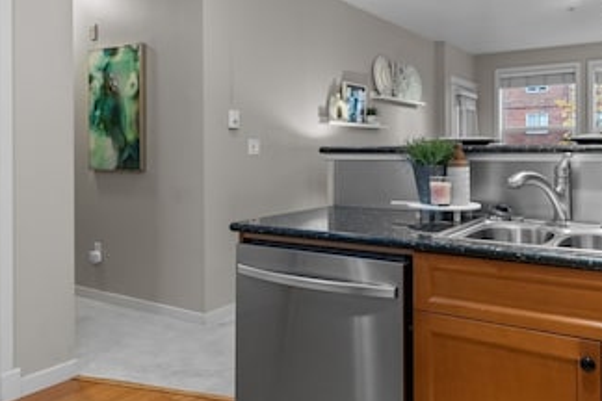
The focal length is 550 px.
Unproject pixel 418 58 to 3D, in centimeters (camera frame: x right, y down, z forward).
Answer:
(143, -172, 648)

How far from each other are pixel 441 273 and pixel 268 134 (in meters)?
2.84

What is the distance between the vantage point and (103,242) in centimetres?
416

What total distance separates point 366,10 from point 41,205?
3698 mm

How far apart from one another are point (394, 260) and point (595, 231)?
73cm

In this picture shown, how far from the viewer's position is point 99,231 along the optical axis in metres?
4.18

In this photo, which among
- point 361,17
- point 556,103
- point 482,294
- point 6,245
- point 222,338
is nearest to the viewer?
point 482,294

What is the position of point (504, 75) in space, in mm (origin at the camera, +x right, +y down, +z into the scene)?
(2882, -1783, 7596)

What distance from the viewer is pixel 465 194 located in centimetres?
190

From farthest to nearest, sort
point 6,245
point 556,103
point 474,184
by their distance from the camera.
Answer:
point 556,103 → point 6,245 → point 474,184

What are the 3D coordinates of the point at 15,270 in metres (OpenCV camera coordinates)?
(-1.32, 0.31, 2.64)

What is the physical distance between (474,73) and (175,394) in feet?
21.5

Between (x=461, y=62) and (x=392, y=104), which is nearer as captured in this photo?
(x=392, y=104)

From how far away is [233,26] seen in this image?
12.3 feet

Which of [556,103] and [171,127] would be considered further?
[556,103]

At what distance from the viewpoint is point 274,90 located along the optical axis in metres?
4.17

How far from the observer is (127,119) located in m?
3.87

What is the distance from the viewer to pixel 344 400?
1.59 metres

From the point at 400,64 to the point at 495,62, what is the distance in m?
2.42

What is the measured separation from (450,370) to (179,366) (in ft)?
6.27

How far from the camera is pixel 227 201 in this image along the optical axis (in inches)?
150

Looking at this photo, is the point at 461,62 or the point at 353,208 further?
the point at 461,62

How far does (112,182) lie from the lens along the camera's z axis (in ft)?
13.3
